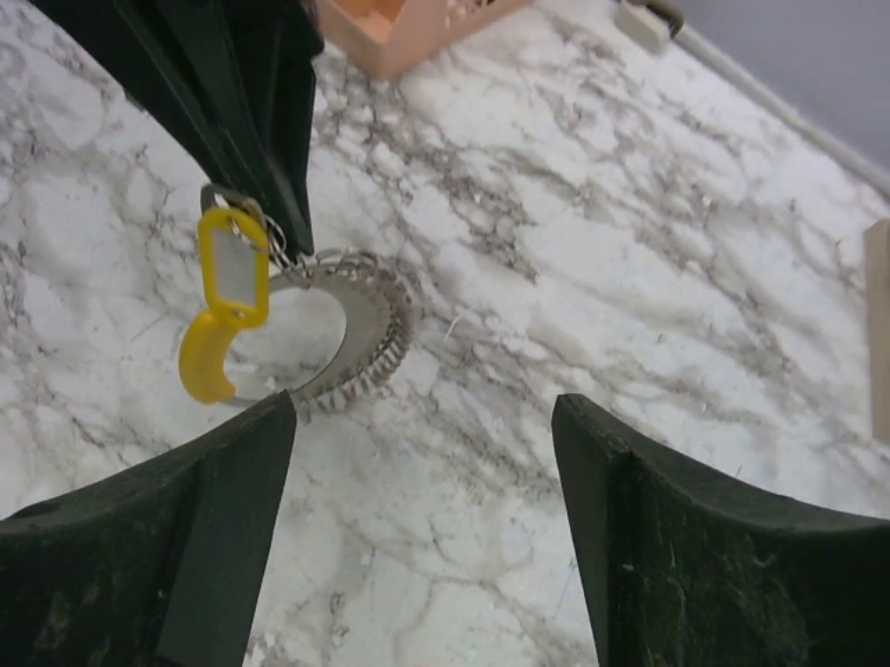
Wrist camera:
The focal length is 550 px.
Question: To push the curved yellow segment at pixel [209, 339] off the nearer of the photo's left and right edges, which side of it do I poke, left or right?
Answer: right

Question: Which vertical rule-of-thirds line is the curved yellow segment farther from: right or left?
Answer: right

